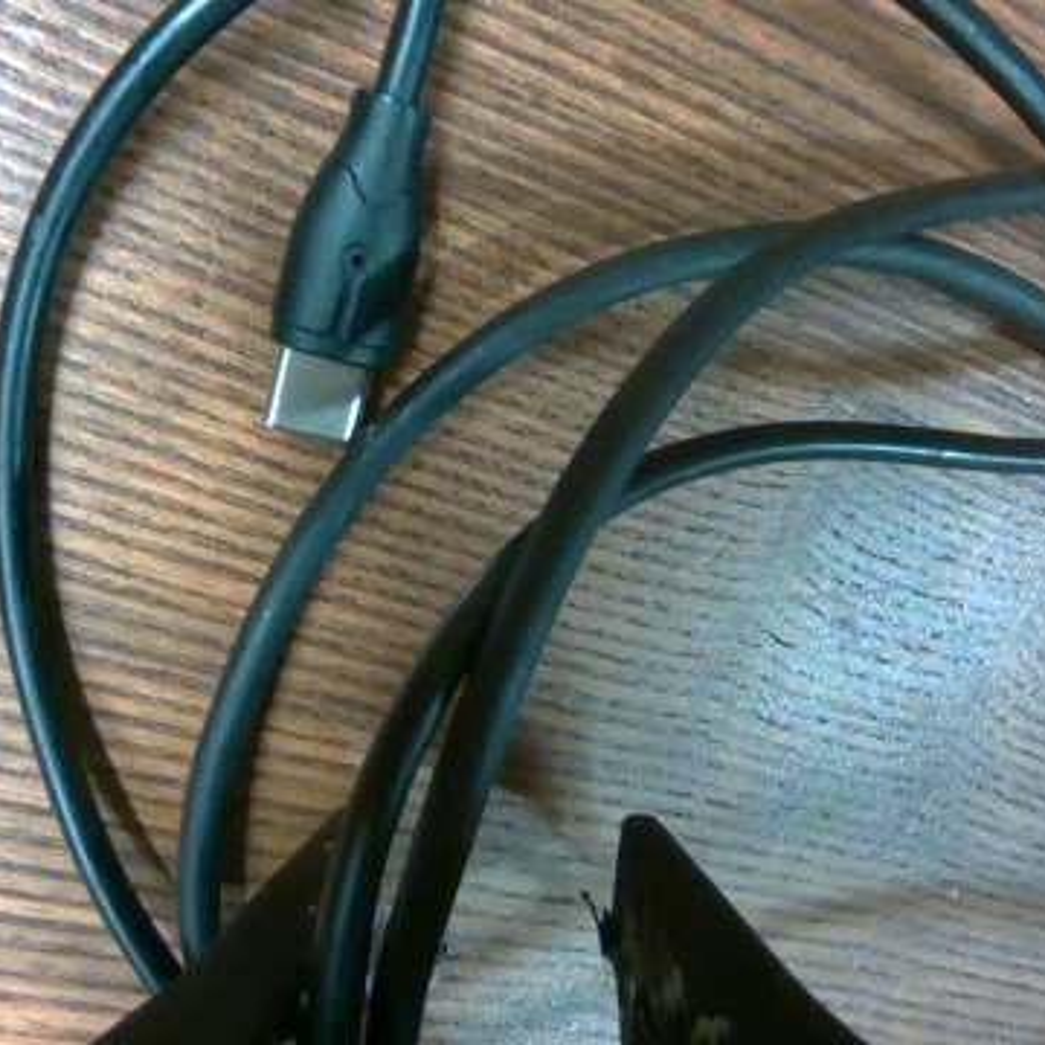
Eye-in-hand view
| the black plug at (x=352, y=245) tip-to-tip length | 3 cm. |
| width of the black plug at (x=352, y=245) in scene | 1 cm. |
